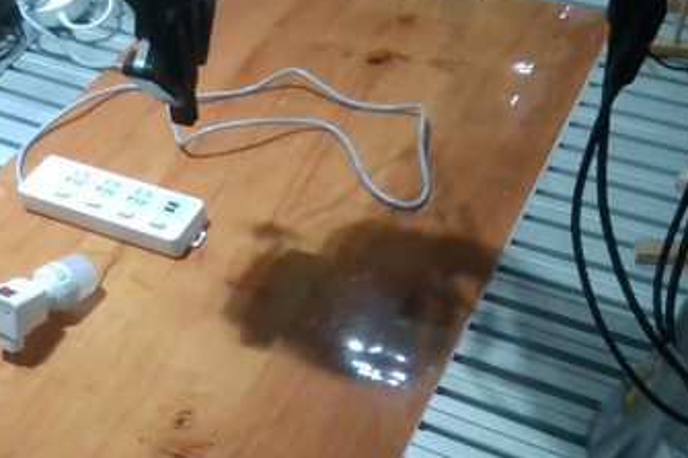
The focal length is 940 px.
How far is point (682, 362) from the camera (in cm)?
68.9
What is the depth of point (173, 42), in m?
0.762
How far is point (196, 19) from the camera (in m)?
0.776
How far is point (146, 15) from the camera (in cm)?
73.0
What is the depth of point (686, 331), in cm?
69.1
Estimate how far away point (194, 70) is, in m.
0.816
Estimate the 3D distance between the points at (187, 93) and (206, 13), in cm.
7.0
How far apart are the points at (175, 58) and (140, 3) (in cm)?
6.0
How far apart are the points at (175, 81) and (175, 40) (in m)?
0.038
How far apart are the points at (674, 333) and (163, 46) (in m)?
0.453
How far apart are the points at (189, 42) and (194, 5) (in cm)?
3.9
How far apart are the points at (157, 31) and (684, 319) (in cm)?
45.6
